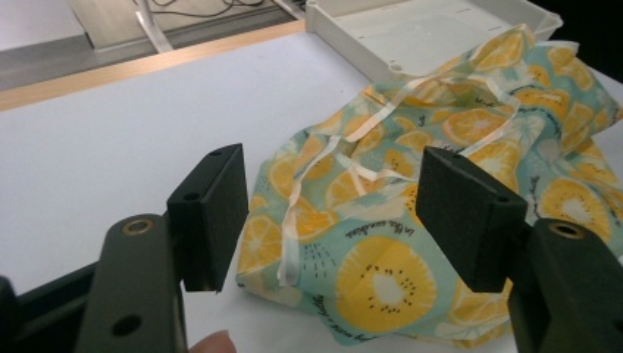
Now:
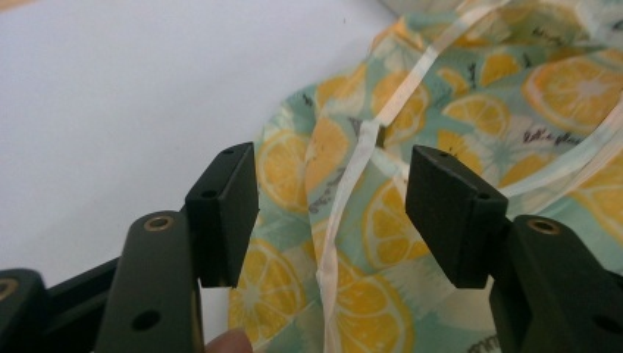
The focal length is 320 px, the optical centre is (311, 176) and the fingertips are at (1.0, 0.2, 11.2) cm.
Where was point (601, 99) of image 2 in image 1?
[486, 129]
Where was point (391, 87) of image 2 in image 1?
[358, 123]
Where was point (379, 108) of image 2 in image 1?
[348, 134]
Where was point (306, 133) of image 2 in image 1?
[300, 149]
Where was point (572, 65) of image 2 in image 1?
[474, 112]
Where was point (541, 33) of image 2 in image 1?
[480, 100]
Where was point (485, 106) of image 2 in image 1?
[420, 137]
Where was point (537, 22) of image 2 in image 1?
[476, 94]
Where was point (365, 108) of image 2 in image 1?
[339, 134]
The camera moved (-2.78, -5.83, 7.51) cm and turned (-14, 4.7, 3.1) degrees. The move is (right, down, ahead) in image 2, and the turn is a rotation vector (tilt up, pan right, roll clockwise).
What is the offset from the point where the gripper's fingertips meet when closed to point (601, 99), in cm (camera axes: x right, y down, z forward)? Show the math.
Match in image 1: (486, 129)
Lens distortion: small
Without the rotation = (486, 129) rotated by (14, -4.7, -3.1) degrees = (459, 39)
Disparity in x = 459 - 601 = -142 px
Pixels from centre = 459 - 311 = 148 px
Depth = (focal length * move right - pixels from centre * move ahead) / disparity = (320 * (-2.78) - 148 * 7.51) / (-142) = (-889.6 - 1111.48) / (-142) = -2001.08 / (-142) = 14.1 cm
Right of the camera ≈ 12.9 cm
Down from the camera ≈ -3.5 cm
From the fingertips = (right, down, depth) - fingertips = (12.9, -3.5, 14.1) - (1.0, 0.2, 11.2) = (11.9, -3.7, 2.9) cm
Would closing now pinch that exact spot? no
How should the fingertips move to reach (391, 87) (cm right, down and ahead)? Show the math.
Match in image 1: (358, 123)
Lens distortion: small
Without the rotation = (358, 123) rotated by (14, -4.7, -3.1) degrees = (329, 36)
Disparity in x = 329 - 391 = -62 px
Pixels from centre = 329 - 311 = 18 px
Depth = (focal length * move right - pixels from centre * move ahead) / disparity = (320 * (-2.78) - 18 * 7.51) / (-62) = (-889.6 - 135.18) / (-62) = -1024.78 / (-62) = 16.5 cm
Right of the camera = (x - centre x) * depth / focal length = (391 - 311) * 16.5 / 320 = 4.1 cm
Down from the camera = (y - centre y) * depth / focal length = (87 - 176) * 16.5 / 320 = -4.6 cm
From the fingertips = (right, down, depth) - fingertips = (4.1, -4.6, 16.5) - (1.0, 0.2, 11.2) = (3.1, -4.8, 5.3) cm
Would closing now pinch that exact spot? no
